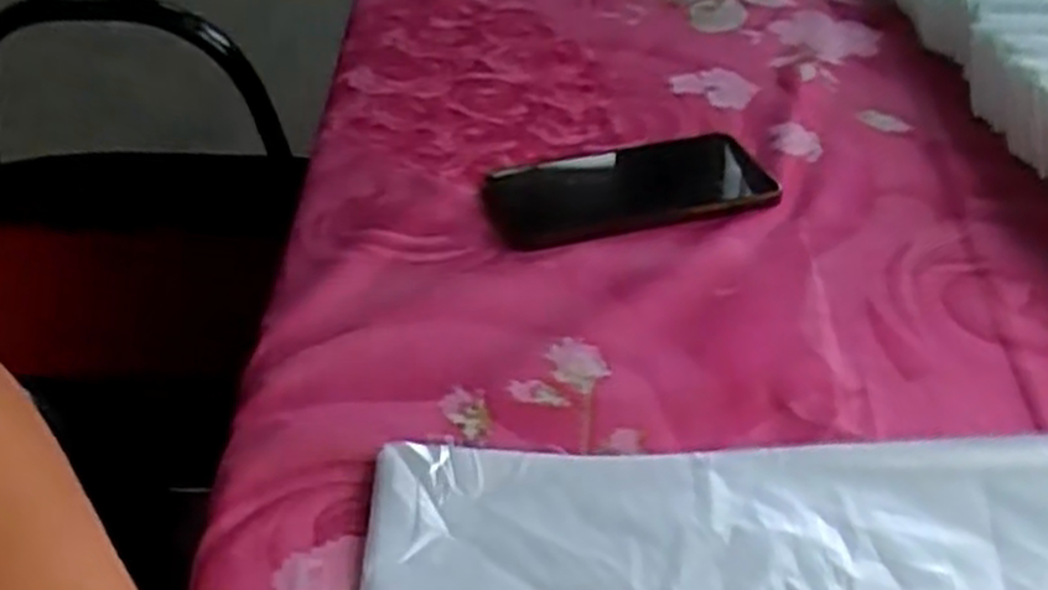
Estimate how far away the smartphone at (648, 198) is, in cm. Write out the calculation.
Edge pixels: (487, 217), (761, 165)
Real size across the line of sight ≈ 17.2 cm
Size in the image = sqrt((761 - 487)^2 + (217 - 165)^2) = 279 px
Focal length ≈ 950 px
Depth = focal length * real size / size in the image = 950 * 17.2 / 279 = 58.6 cm
